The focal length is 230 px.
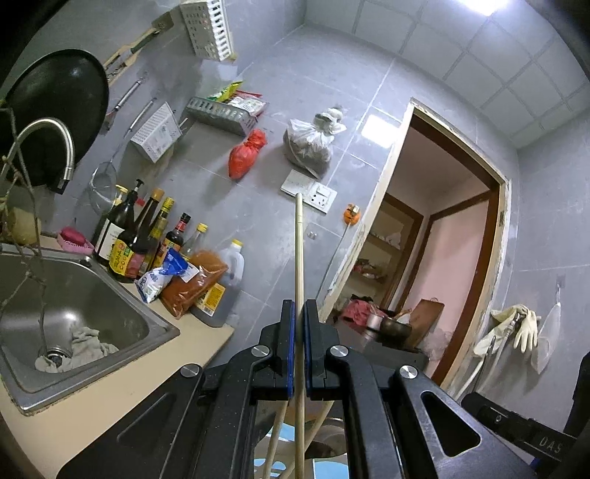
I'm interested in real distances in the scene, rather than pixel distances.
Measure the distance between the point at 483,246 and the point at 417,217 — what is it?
4.034ft

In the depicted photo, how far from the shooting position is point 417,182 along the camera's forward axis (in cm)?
197.4

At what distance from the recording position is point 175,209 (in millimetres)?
703

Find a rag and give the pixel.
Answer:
[79, 346]

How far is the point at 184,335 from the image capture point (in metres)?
0.439

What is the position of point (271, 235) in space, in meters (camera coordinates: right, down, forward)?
(-0.079, -0.042, 0.715)

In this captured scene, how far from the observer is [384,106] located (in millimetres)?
808

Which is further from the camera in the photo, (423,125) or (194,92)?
(423,125)

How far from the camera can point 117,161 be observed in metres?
0.479

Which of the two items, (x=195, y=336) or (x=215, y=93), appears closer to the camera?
(x=195, y=336)

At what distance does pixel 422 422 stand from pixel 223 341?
1.908ft

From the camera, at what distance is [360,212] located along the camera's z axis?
0.746 meters

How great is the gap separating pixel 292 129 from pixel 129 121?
1.685 feet

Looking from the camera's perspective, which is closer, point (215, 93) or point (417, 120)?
point (215, 93)

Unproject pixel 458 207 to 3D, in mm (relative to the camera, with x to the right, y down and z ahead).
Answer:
(1349, -341, 1508)

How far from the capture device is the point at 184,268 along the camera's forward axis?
55.7cm

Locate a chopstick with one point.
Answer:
(298, 258)

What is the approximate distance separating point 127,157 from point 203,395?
0.743 metres

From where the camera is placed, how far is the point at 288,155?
725mm
